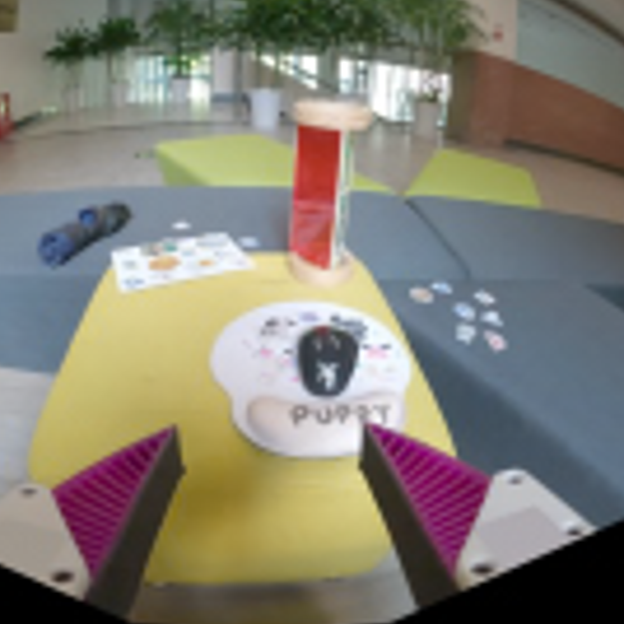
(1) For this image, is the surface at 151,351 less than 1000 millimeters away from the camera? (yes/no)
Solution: yes
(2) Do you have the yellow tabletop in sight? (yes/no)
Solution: yes
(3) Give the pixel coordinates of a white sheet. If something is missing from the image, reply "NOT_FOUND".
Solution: 188,263
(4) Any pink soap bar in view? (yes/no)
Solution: no
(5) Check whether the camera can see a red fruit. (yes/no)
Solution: no
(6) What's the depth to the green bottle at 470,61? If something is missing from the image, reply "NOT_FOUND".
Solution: NOT_FOUND
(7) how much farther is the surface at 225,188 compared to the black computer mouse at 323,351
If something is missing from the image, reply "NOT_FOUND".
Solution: Estimated 628 millimeters.
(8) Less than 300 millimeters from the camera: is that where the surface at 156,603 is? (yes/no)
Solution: no
